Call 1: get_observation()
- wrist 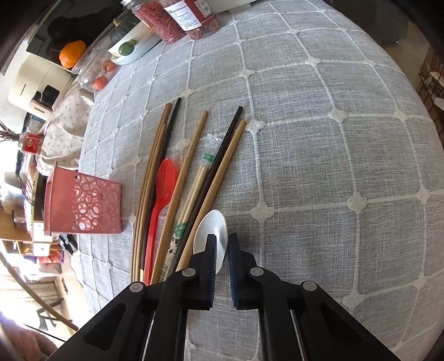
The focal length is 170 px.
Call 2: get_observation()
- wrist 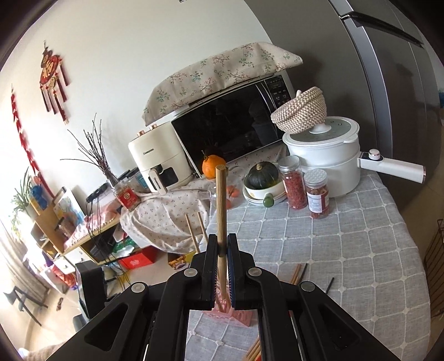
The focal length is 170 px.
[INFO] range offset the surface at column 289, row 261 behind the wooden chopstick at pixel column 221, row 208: 23.5 cm
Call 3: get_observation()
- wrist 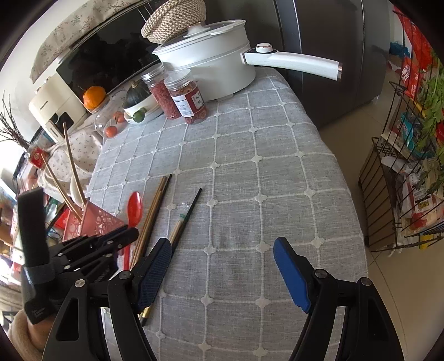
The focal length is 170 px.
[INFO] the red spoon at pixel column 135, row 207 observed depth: 20.3 cm
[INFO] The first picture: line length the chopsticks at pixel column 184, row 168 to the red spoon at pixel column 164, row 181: 2.5 cm
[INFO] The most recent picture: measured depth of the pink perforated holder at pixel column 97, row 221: 21.9 cm
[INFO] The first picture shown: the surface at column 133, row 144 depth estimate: 19.7 cm
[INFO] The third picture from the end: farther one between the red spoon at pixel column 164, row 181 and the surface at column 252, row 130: the red spoon at pixel column 164, row 181
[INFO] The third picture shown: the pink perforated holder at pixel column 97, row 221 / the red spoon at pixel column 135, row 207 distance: 9.5 cm
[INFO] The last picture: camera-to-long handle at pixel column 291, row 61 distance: 23.0 cm
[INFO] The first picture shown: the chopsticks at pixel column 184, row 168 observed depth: 15.0 cm
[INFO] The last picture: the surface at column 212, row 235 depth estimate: 23.3 cm
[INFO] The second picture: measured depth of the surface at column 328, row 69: 41.2 cm
